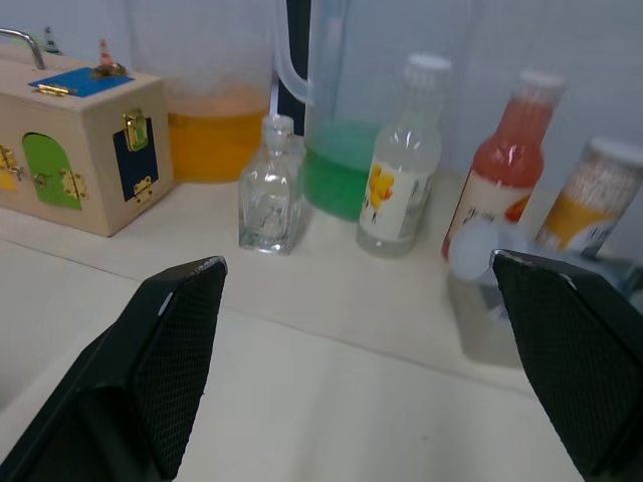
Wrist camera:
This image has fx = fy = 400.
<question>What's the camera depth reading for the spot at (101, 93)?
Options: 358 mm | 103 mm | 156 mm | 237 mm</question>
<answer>358 mm</answer>
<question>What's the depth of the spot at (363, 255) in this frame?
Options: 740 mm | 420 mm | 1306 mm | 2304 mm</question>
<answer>420 mm</answer>
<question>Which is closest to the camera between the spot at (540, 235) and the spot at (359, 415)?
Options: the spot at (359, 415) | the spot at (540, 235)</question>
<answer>the spot at (359, 415)</answer>
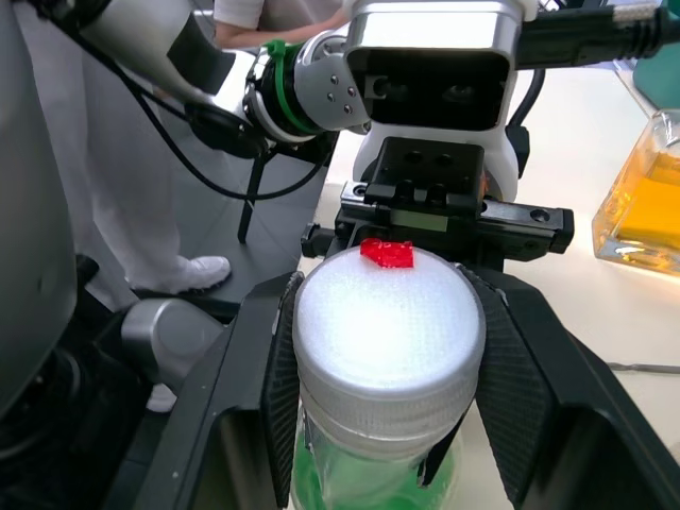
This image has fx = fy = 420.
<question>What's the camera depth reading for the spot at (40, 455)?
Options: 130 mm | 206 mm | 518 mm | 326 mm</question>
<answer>326 mm</answer>
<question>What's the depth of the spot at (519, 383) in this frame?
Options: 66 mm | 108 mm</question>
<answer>66 mm</answer>
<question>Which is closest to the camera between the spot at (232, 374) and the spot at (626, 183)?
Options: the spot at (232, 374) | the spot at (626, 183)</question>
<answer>the spot at (232, 374)</answer>
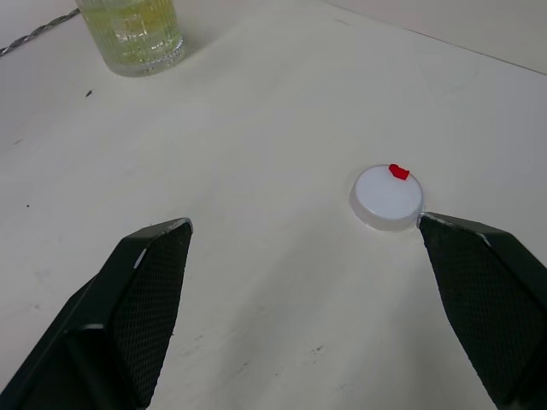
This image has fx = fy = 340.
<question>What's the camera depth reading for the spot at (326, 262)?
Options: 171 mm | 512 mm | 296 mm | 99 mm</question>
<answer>171 mm</answer>
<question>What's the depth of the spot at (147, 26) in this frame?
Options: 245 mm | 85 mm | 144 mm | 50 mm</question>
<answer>245 mm</answer>
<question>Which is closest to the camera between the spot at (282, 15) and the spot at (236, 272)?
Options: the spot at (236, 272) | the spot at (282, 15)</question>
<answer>the spot at (236, 272)</answer>
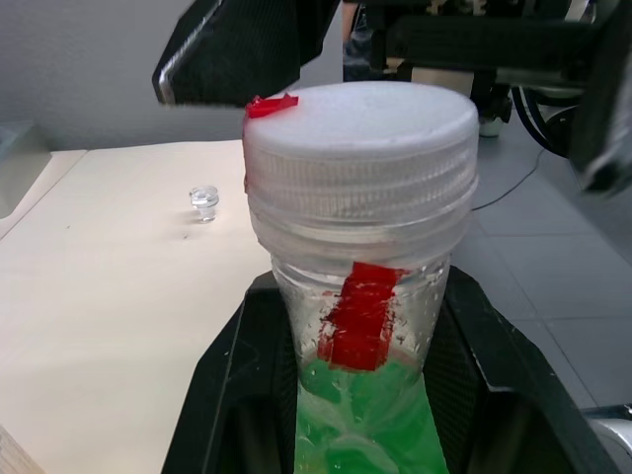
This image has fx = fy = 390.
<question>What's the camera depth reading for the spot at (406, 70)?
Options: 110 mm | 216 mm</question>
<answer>110 mm</answer>
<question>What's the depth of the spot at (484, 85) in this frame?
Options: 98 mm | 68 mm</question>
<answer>98 mm</answer>
